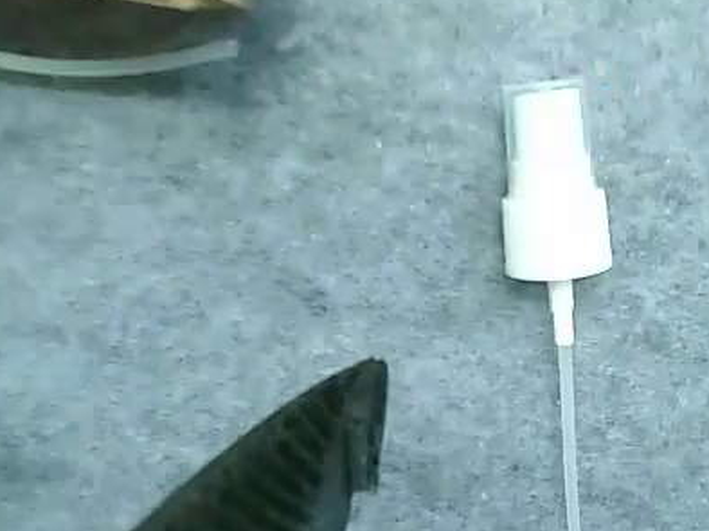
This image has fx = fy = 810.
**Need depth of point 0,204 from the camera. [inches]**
7.3 inches.

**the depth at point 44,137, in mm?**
183 millimetres.

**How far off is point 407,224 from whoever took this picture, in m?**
0.184 metres.

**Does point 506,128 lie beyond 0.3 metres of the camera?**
No.

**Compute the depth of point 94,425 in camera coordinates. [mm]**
198 millimetres.

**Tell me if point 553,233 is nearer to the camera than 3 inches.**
No.

